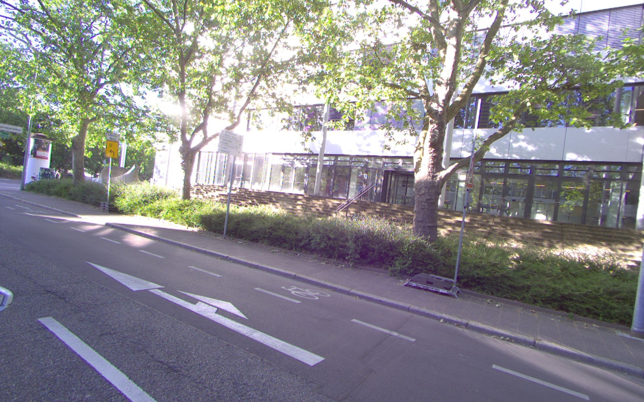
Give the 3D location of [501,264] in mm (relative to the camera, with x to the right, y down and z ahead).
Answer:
(4104, 1208, 7623)

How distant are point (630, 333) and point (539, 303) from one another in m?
1.40

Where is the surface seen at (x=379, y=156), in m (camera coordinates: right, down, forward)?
(3.86, -3.53, 22.78)

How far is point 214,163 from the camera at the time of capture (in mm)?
32895

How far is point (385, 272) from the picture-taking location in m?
8.36

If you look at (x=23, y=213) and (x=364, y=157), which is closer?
(x=23, y=213)

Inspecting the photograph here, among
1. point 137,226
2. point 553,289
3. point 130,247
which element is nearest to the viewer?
point 553,289

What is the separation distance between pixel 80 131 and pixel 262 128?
1145 centimetres

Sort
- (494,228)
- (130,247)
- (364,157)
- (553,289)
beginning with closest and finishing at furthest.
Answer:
(553,289)
(130,247)
(494,228)
(364,157)

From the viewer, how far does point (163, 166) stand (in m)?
35.8

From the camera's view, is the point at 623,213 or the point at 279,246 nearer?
the point at 279,246

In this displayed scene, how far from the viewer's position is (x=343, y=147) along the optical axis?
24082 mm

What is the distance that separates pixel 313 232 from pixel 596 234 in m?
11.1

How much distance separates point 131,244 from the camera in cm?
891

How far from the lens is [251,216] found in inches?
470

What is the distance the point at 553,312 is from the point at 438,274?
89.7 inches

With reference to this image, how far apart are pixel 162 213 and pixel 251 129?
58.6ft

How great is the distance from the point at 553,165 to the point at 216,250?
21619 mm

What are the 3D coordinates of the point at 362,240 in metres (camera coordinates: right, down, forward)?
(1.03, 0.78, 8.78)

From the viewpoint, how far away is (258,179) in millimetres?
39703

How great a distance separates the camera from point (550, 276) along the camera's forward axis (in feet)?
23.6

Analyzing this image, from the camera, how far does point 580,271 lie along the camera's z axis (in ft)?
23.7

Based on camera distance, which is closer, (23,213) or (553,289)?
(553,289)
